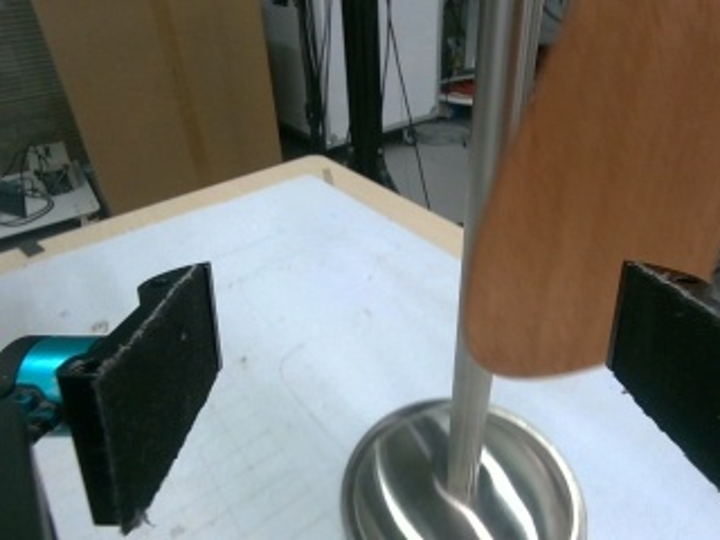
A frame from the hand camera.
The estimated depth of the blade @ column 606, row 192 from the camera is 13.8 cm.
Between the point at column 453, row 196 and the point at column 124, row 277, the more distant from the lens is the point at column 453, row 196.
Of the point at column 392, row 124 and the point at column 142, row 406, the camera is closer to the point at column 142, row 406.
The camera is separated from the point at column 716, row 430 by 7.0 cm.
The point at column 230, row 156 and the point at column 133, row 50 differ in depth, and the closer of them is the point at column 133, row 50.
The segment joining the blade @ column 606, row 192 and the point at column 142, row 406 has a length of 12.9 cm.
